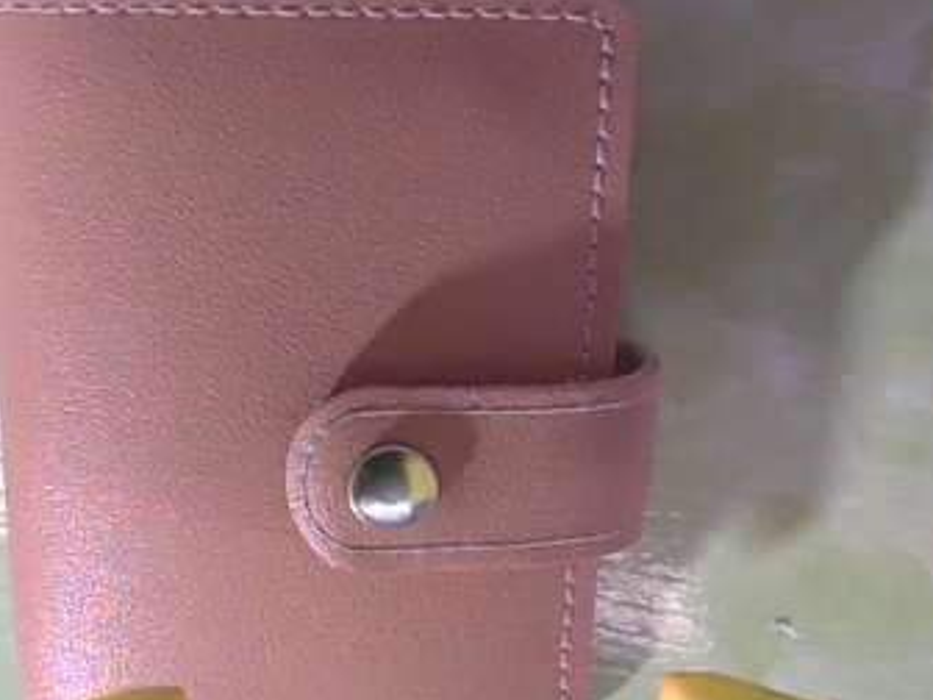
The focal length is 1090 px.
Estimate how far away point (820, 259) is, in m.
0.138
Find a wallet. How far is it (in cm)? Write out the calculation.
Pixel: (301, 393)
Edges: (0, 426), (659, 376)
Span in pixels = sqrt((659 - 0)^2 + (426 - 376)^2) = 661 px
Physical span ≈ 7.5 cm
Distance from the camera = focal length * physical span / span in pixels = 1090 * 7.5 / 661 = 12.4 cm
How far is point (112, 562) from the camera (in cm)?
12.5
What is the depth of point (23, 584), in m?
0.129
